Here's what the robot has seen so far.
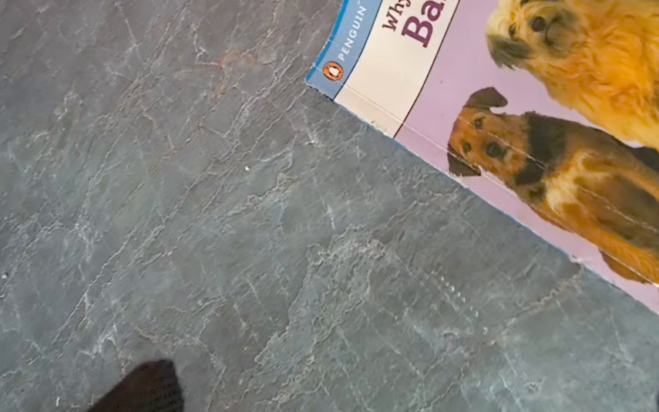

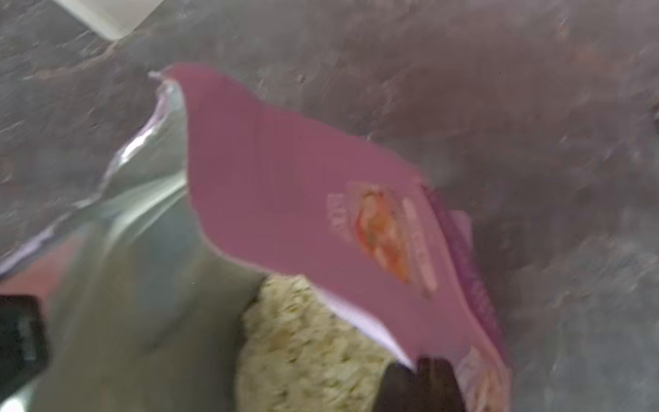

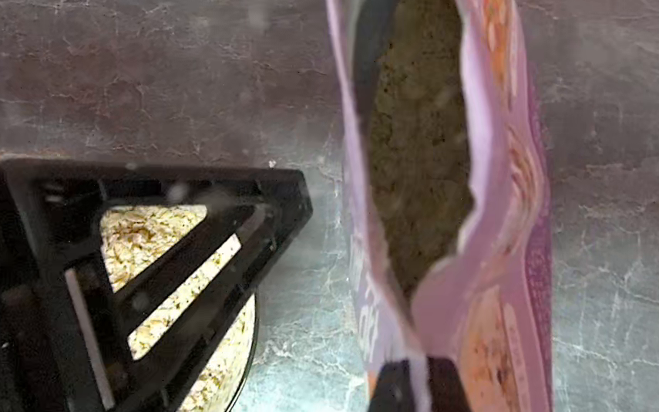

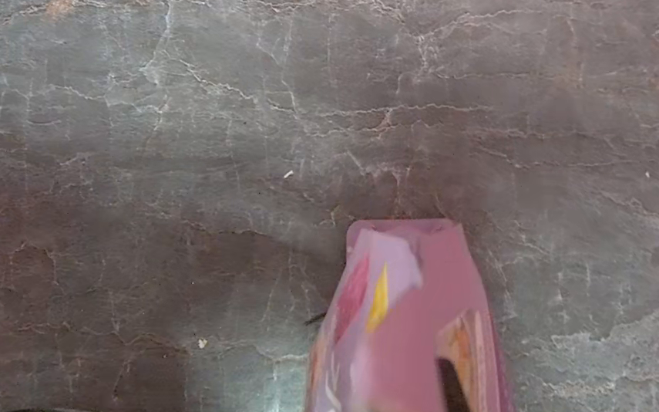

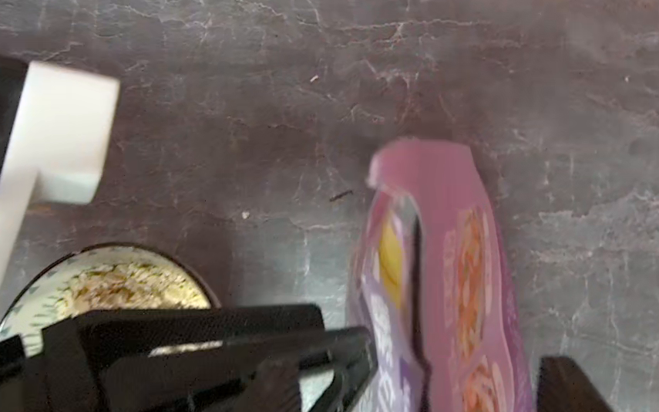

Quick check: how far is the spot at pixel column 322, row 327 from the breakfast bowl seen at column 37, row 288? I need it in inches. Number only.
6.2
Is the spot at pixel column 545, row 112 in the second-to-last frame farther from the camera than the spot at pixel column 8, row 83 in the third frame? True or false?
false
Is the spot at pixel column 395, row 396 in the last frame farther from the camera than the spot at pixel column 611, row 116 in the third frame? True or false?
false
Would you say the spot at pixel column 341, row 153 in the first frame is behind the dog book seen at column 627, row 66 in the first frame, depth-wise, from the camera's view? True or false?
true
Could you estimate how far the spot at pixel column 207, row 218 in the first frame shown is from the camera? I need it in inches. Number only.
13.2
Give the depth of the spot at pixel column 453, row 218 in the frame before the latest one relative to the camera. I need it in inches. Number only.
11.0
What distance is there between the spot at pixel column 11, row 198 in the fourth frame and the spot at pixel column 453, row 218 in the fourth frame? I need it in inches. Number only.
9.2
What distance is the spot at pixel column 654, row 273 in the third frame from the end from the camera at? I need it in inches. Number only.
10.6
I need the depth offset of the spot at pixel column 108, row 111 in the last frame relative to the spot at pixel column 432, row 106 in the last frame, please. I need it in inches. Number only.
-6.8
